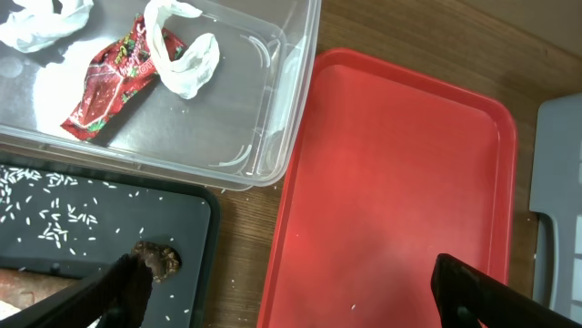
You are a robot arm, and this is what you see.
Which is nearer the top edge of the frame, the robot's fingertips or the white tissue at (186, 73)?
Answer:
the white tissue at (186, 73)
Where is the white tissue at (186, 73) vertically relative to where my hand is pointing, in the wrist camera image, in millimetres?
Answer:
27 up
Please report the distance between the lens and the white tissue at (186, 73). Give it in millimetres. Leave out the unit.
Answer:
279
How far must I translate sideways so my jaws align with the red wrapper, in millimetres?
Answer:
158 to the left
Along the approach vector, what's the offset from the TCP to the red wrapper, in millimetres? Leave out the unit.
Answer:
213
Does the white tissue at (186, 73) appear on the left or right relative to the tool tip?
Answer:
left
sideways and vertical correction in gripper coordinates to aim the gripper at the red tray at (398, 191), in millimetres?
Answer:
128 to the right, 111 down
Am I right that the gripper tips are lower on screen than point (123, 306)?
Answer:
no
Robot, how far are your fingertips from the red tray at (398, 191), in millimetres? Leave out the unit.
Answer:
287
